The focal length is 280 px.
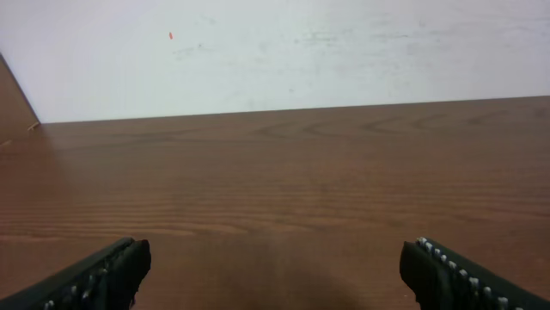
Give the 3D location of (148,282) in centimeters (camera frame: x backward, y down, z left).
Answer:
(-27.9, 12.7, 13.0)

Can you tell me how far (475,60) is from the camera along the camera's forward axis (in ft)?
1.822

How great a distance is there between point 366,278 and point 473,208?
0.174 m

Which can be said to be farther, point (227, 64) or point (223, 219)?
point (227, 64)

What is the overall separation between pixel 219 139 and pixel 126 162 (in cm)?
16.3

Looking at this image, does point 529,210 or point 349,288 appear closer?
point 349,288

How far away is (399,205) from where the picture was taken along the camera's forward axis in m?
0.346

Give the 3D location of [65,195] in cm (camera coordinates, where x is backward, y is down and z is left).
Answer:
(-40.8, 5.9, 31.2)

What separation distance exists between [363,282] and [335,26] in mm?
444

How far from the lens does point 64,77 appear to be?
22.69 inches

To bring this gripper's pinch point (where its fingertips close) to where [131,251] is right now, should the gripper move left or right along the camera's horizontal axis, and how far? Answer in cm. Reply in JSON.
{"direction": "left", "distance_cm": 4.6}

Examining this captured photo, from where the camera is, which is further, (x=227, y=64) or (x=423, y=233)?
(x=227, y=64)

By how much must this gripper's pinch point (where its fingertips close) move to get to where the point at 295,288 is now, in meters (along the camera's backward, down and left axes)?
(-0.168, 0.091, -0.018)

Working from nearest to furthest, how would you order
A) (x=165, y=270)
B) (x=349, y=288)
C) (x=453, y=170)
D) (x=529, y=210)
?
(x=349, y=288) < (x=165, y=270) < (x=529, y=210) < (x=453, y=170)

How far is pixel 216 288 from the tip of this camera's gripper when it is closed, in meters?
0.205

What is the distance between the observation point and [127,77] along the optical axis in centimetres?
57.4

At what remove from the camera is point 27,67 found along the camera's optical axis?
56.5 centimetres

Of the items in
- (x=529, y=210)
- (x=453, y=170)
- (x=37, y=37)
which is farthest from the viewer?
(x=37, y=37)

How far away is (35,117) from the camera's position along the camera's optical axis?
0.629 metres

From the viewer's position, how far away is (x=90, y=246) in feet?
1.056

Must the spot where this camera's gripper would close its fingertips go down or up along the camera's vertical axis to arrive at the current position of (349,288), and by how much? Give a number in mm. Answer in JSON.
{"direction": "down", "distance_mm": 90}

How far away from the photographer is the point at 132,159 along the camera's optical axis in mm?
481

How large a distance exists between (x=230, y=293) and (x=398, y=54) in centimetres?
51.9

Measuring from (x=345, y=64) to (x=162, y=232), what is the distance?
1.466 ft

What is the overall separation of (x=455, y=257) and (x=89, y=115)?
728mm

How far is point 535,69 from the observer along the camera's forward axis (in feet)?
1.860

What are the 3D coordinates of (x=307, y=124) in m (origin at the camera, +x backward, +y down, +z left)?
(-0.555, -0.062, -0.060)
